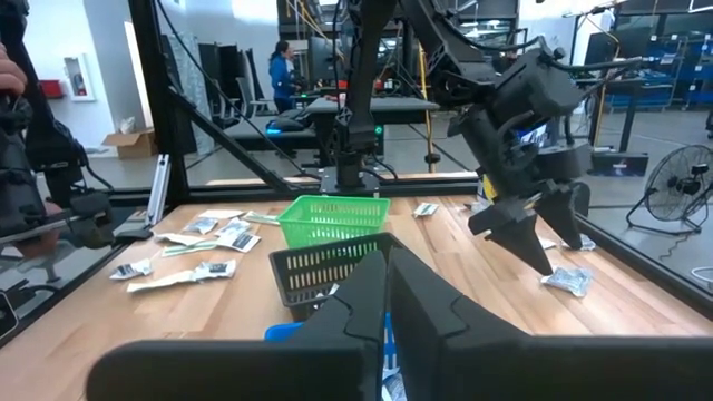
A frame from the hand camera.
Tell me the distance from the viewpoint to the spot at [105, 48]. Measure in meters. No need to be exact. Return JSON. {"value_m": 3.70}
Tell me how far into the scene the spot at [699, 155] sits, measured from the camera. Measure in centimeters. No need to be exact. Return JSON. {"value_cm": 193}
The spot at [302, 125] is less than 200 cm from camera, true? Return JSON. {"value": true}
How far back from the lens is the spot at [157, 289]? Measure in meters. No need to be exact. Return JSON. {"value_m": 0.45}
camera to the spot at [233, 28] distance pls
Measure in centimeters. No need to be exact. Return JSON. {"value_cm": 379}
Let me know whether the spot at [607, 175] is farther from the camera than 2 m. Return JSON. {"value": true}
